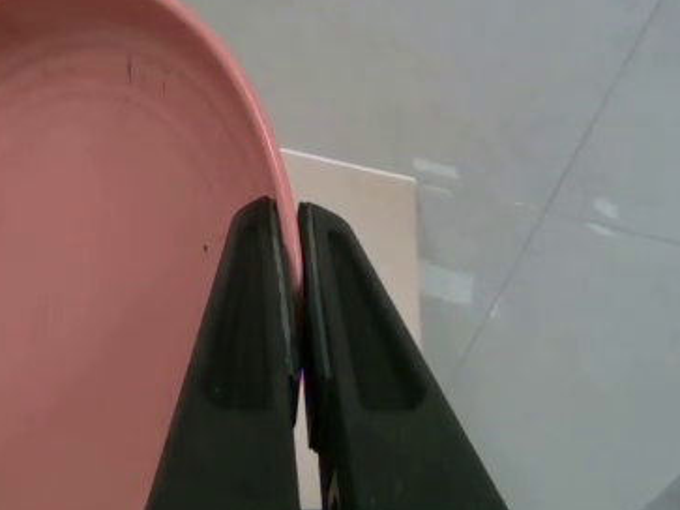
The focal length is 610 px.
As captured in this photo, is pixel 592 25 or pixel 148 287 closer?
pixel 148 287

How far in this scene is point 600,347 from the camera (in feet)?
2.884

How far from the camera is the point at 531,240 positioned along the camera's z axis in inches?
30.99

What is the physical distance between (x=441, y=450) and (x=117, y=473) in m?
0.098

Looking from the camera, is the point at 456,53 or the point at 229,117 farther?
the point at 456,53

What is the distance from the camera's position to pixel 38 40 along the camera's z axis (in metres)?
0.155

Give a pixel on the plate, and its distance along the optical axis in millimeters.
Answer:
(38, 259), 160 millimeters

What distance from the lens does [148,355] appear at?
0.474ft

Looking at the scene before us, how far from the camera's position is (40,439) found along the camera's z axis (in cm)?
15.4

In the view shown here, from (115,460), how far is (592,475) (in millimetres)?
1046

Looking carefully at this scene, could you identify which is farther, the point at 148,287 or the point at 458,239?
the point at 458,239

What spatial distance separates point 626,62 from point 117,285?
24.92 inches

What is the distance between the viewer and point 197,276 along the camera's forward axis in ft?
0.459

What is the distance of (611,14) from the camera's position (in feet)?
2.040

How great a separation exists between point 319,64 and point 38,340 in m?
0.567

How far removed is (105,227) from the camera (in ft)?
0.501

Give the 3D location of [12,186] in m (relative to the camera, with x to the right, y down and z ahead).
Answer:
(-0.094, -0.020, 0.163)

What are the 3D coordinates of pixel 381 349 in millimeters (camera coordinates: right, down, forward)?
(5, 13, 90)
